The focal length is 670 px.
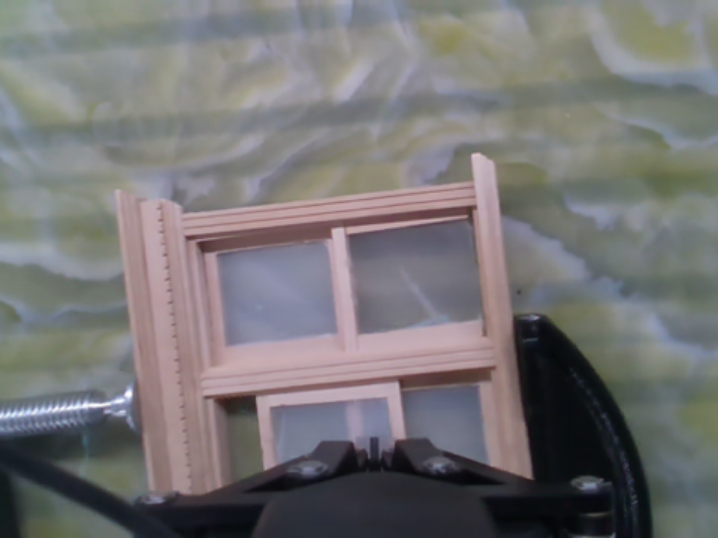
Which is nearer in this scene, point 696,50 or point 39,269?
point 696,50

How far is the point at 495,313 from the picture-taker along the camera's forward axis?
0.241 meters

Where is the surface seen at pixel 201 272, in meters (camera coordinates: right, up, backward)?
(-0.064, -0.001, -0.276)

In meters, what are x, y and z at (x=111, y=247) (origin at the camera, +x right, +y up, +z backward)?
(-0.105, 0.009, -0.293)

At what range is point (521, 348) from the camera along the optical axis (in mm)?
237

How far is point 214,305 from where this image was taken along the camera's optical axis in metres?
0.280

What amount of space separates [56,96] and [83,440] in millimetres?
147

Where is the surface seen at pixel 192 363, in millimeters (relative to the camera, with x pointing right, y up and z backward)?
(-66, -37, -271)

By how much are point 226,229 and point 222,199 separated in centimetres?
2.2

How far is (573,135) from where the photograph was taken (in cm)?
26.2

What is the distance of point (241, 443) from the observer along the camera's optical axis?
28.2 centimetres

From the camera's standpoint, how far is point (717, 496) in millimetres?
256

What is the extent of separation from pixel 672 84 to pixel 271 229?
0.540ft

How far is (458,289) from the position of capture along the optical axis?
0.263m

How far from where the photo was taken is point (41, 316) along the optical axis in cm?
29.8

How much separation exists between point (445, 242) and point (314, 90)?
83mm

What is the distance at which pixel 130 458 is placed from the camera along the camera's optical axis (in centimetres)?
29.2

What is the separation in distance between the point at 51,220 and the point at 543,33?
0.719ft

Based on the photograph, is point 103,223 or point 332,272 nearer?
point 332,272

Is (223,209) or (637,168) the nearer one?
(637,168)

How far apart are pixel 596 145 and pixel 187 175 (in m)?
0.167
